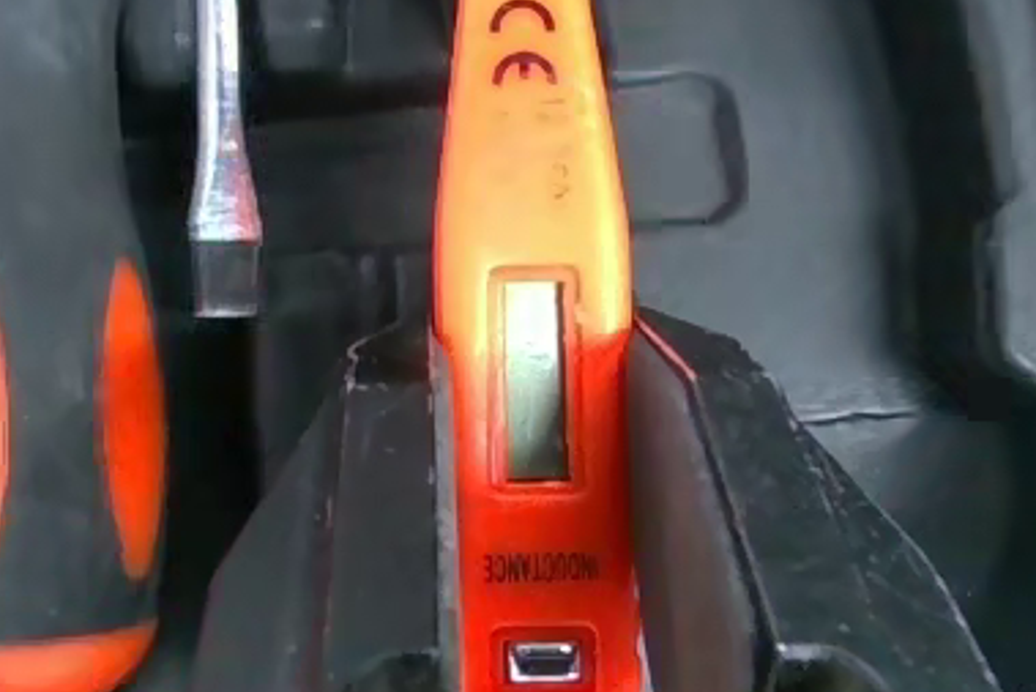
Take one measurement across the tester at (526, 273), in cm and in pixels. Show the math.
Physical span ≈ 1.6 cm
Edges: (439, 276), (631, 271)
Span in the image = √((631 − 439)² + (276 − 271)²) = 192 px
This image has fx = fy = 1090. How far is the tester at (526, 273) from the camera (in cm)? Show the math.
Distance from the camera = focal length × physical span ÷ span in the image = 1090 × 1.6 ÷ 192 = 9.1 cm
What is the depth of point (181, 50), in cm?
12.5
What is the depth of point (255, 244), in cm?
11.8
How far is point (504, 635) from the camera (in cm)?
8.7
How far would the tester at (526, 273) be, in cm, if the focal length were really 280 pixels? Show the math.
Distance from the camera = focal length × physical span ÷ span in the image = 280 × 1.6 ÷ 192 = 2.3 cm
